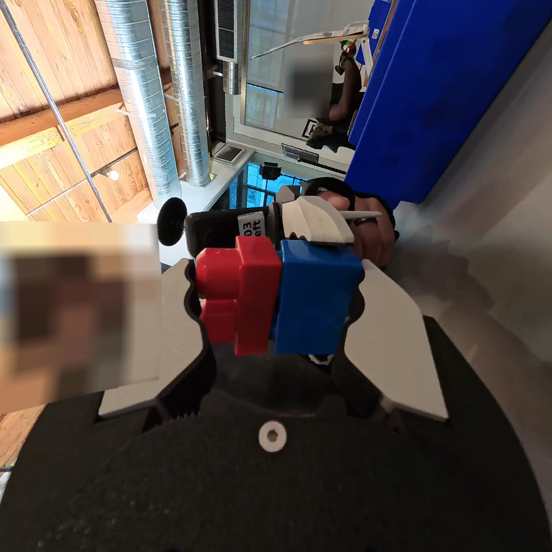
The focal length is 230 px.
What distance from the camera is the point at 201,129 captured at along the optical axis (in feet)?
11.072

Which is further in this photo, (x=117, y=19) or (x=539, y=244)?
(x=117, y=19)

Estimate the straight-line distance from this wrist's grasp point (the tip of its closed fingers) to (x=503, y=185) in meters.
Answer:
0.181

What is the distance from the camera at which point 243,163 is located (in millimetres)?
4625

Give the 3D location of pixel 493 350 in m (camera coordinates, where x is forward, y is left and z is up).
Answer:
(0.140, -0.132, -0.045)

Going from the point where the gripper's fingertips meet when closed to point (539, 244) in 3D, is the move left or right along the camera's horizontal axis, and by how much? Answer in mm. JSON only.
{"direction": "right", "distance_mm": 152}

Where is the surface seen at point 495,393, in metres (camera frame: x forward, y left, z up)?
(0.131, -0.124, -0.066)

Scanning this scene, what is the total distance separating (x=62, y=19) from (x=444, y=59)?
347.0 centimetres

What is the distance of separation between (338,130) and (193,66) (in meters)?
2.033

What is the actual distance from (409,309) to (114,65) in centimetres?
335.5

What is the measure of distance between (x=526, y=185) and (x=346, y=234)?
144mm

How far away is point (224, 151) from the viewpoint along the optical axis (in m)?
4.785

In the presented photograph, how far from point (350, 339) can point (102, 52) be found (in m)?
3.877

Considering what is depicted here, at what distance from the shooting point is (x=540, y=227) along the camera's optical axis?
135 mm

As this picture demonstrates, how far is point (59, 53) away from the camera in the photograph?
2.109m

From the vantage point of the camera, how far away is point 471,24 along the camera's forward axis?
0.182 m

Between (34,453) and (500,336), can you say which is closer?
(34,453)

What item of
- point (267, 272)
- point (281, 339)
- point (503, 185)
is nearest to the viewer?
point (267, 272)

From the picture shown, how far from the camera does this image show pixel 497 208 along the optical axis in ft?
0.561

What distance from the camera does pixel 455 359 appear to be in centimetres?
7.0

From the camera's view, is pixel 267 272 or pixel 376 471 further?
pixel 267 272

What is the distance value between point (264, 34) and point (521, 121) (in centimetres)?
549.5

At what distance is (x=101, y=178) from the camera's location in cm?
293.1

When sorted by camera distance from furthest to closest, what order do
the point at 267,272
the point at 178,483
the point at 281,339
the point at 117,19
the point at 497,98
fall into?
the point at 117,19, the point at 497,98, the point at 281,339, the point at 267,272, the point at 178,483

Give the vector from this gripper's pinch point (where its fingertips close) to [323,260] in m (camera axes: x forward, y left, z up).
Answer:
(-0.033, -0.023, -0.002)

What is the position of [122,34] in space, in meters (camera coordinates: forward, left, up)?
(2.033, 1.349, 2.116)

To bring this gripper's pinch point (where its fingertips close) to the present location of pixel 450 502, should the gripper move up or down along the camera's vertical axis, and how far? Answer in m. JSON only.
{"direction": "down", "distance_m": 0.049}
